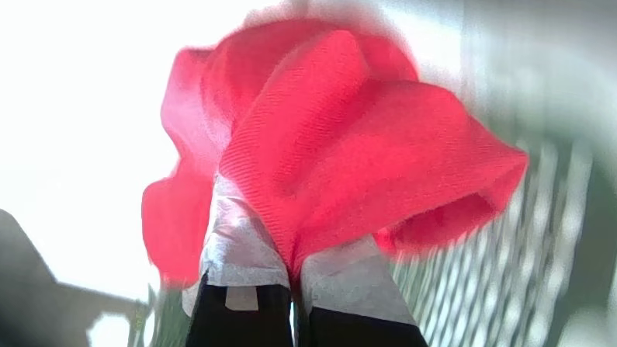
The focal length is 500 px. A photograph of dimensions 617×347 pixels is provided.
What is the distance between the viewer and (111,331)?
23.50 inches

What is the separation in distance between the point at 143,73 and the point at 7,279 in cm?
30.2

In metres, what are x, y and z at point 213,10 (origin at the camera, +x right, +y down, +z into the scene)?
(-0.114, -0.194, 0.587)

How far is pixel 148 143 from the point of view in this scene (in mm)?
587

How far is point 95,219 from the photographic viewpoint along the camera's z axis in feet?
1.91

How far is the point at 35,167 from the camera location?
563 millimetres

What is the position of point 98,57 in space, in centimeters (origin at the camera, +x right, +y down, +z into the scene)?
(-24.9, -13.8, 56.6)

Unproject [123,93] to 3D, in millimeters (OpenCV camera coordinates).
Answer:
(-221, -96, 576)

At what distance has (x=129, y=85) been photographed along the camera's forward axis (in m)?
0.58

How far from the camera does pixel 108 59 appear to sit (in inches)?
22.37

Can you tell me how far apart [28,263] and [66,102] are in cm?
20.1

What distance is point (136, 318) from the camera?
1.975ft

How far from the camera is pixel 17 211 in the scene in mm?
562

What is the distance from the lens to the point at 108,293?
0.59 metres

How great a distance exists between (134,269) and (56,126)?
19.8 centimetres
